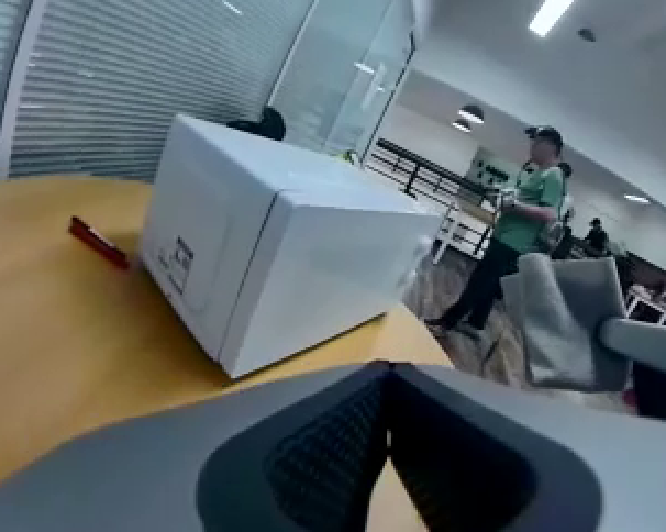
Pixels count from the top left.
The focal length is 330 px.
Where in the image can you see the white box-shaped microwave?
column 273, row 249
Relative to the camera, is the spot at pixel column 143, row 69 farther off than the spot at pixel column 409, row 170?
No
